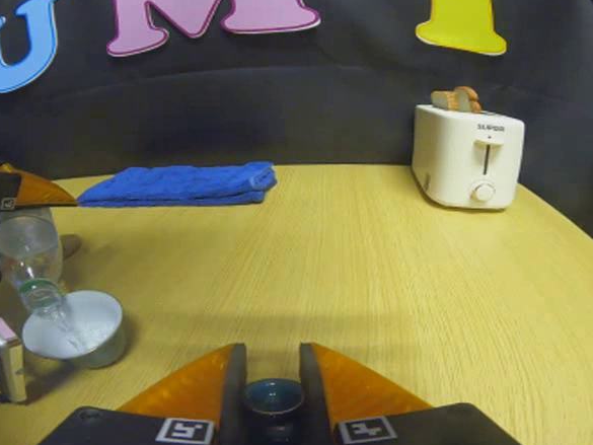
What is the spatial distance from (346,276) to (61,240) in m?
0.401

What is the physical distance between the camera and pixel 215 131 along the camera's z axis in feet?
1.795

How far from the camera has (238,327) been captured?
21.8cm

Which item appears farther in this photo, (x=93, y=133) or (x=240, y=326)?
(x=93, y=133)

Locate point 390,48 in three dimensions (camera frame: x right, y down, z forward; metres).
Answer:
(0.168, -0.341, 0.413)

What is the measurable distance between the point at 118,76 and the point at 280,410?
62.6 centimetres

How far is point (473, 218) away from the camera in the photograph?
376 millimetres

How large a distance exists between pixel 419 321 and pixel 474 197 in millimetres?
262

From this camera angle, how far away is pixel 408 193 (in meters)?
0.452

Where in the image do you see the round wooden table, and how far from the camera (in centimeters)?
(389,296), 24.5 centimeters

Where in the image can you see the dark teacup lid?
(273,408)

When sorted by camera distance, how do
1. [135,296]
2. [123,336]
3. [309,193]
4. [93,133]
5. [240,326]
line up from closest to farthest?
[123,336] < [240,326] < [135,296] < [309,193] < [93,133]

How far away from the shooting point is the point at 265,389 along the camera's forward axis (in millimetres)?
108

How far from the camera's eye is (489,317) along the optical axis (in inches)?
8.21

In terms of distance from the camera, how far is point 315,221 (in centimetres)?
37.5

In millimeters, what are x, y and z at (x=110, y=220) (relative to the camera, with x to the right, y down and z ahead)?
(-283, -9, 409)

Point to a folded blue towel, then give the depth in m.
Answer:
(176, 184), 0.483 m

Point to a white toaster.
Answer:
[468, 157]

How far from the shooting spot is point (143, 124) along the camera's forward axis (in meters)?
0.529

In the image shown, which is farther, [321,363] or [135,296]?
[135,296]

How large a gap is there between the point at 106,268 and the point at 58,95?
1.690 ft
